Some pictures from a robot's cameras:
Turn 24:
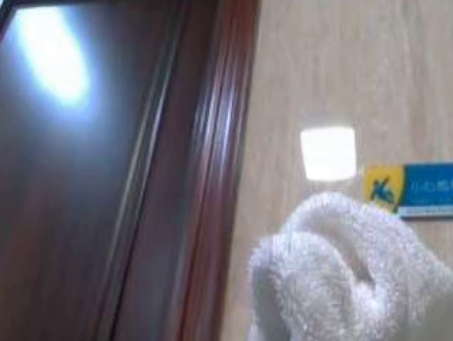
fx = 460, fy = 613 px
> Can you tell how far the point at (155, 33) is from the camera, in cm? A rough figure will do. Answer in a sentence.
That's 97 cm.
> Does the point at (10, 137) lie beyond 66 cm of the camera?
Yep
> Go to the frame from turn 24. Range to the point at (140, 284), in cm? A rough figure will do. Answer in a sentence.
Its depth is about 68 cm.
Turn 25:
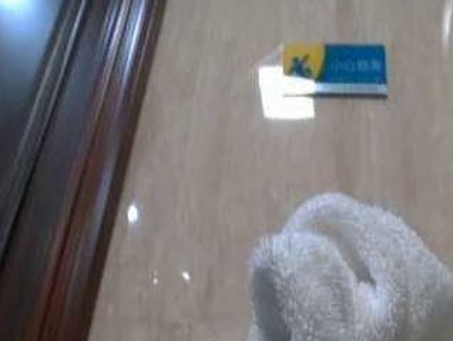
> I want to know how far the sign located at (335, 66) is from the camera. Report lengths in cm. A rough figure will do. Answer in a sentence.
It's 54 cm away.
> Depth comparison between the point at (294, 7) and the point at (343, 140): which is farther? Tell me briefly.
Looks like the point at (294, 7).
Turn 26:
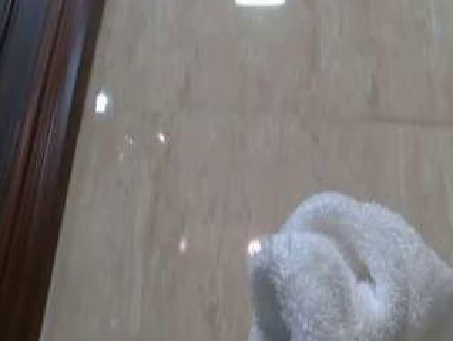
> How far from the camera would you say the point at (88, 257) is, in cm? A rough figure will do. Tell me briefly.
Estimated at 45 cm.
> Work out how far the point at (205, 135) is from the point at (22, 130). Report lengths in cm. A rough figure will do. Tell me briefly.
About 19 cm.
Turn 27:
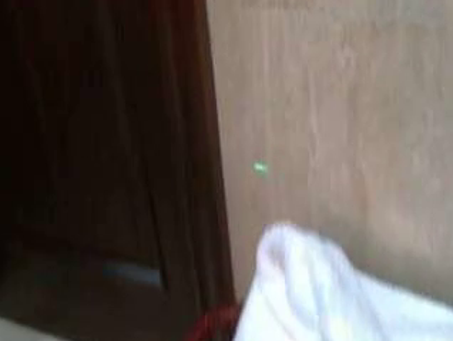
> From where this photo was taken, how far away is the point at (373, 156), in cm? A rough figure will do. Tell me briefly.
42 cm, roughly.
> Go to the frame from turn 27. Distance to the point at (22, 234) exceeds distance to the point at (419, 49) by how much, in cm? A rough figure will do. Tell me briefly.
Estimated 54 cm.
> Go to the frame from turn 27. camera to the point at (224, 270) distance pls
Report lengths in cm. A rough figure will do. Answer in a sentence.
Its depth is about 56 cm.
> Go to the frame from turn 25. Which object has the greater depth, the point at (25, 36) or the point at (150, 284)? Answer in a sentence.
That would be the point at (25, 36).
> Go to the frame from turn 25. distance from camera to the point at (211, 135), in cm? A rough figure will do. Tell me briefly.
Roughly 53 cm.
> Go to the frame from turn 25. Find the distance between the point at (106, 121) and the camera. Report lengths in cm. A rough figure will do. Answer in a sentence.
It's roughly 53 cm from the lens.
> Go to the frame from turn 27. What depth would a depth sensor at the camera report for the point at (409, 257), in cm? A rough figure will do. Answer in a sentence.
The camera is 44 cm from the point at (409, 257).
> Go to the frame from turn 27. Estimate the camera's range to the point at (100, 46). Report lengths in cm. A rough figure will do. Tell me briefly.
67 cm.
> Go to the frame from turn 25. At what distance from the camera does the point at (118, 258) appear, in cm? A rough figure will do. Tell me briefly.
Roughly 47 cm.
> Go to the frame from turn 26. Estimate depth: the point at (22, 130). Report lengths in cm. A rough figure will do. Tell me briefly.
50 cm, roughly.
